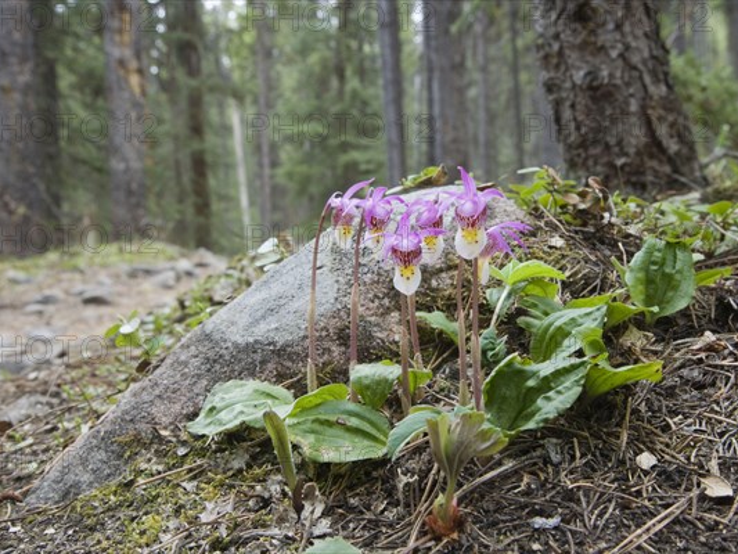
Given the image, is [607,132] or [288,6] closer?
[607,132]

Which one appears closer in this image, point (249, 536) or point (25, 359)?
point (249, 536)

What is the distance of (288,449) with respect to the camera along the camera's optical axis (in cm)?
160

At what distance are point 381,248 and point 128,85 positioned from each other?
8409 mm

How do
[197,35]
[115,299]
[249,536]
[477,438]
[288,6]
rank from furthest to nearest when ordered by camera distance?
[288,6], [197,35], [115,299], [249,536], [477,438]

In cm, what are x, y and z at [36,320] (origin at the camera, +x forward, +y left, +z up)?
(534, 286, -38)

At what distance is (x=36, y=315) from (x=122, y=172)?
3.96 meters

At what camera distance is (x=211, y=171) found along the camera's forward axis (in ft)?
47.7

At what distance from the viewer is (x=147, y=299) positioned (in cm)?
574

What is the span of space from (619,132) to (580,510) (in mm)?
2767

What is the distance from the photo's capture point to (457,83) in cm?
1207

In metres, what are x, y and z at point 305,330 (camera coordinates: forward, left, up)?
(2.18, 0.23, -0.19)

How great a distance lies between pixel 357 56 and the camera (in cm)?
1543

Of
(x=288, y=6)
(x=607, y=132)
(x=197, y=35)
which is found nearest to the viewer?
(x=607, y=132)

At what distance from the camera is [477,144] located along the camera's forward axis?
26186 millimetres

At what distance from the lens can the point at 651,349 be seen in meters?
1.95

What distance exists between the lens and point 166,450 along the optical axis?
6.71 feet

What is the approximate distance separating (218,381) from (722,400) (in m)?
1.61

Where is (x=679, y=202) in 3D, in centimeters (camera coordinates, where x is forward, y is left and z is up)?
(297, -152, 36)

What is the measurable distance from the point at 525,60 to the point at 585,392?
2186cm

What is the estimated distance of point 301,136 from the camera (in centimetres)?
1438

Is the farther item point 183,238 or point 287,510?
point 183,238

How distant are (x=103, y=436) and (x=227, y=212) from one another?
2040 cm
